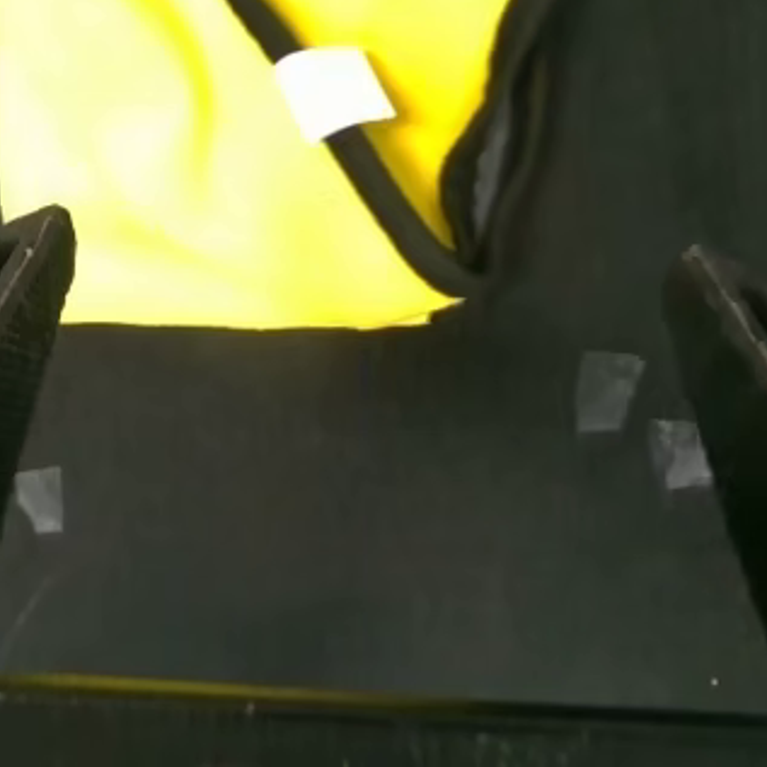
In the picture, would the yellow cloth at pixel (146, 136) be moved right or left to get to the small white tag?
right
With the gripper fingers opening to 1cm, is the small white tag narrow enough to fit between them? True or false?
false
